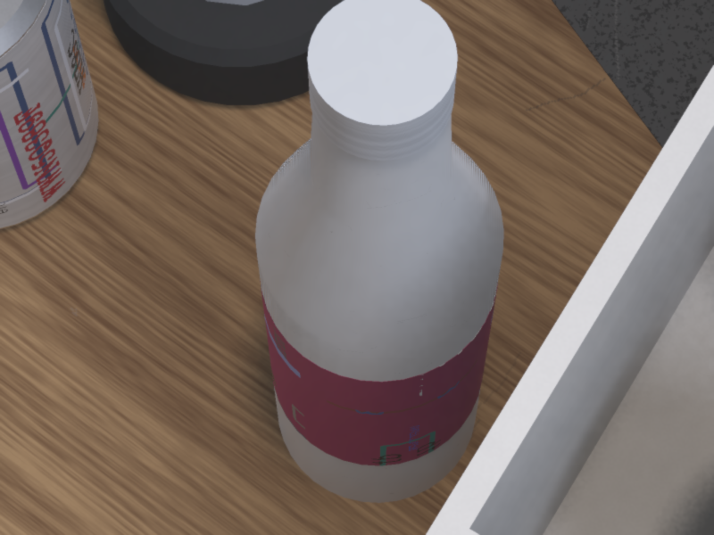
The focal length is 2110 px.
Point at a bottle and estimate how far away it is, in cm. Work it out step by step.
Location: (378, 260)
Edges: (257, 251), (502, 251)
Size in the image = 502 − 257 = 245 px
Physical size ≈ 5.9 cm
Distance from the camera = focal length × physical size / size in the image = 2110 × 5.9 / 245 = 50.8 cm
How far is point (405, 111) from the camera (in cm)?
41.7
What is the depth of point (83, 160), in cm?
65.5
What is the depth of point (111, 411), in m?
0.64
